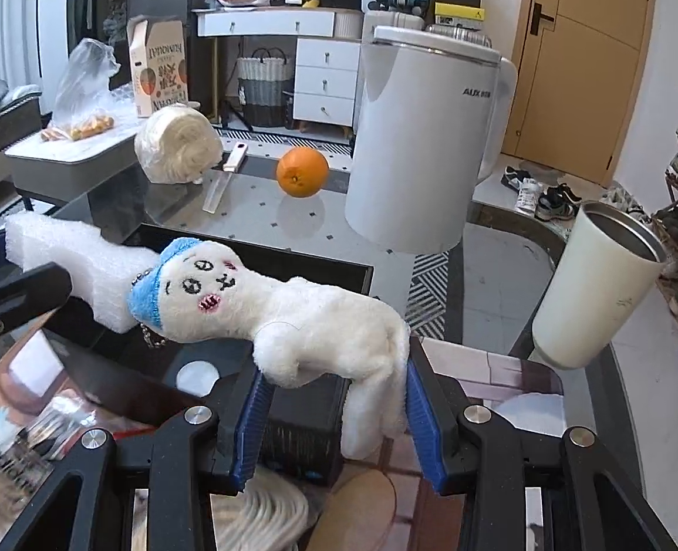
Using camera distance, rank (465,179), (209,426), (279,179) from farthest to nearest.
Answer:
(279,179), (465,179), (209,426)

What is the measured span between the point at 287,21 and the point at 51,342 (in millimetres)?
1941

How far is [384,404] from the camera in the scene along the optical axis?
0.103 metres

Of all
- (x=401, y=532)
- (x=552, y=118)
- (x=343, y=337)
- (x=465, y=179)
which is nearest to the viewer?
(x=343, y=337)

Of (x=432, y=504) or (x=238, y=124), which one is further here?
(x=238, y=124)

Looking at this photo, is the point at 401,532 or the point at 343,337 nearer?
the point at 343,337

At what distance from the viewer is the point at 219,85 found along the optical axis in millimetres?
2027

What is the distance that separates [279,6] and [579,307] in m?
2.050

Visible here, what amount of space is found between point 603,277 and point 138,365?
0.333 meters

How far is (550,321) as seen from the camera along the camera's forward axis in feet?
0.855

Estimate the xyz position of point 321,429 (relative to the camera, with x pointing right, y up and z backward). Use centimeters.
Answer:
(-0.7, -6.4, -13.9)

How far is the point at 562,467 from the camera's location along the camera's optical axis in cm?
6.1

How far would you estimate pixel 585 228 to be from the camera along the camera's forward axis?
209 millimetres

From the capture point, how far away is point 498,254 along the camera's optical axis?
39.8cm

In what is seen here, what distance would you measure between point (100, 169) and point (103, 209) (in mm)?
552

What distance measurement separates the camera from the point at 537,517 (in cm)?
16.4

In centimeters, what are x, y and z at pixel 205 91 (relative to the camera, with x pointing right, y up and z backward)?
(-86.0, 117.2, -197.6)

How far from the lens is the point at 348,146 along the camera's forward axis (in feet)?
6.107

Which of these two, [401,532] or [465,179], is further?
[465,179]

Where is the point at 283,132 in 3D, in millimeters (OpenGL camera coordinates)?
(-329, 838, -1992)

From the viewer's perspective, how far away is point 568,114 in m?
1.812

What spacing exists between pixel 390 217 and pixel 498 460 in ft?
1.049

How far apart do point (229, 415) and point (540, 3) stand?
2.462 metres
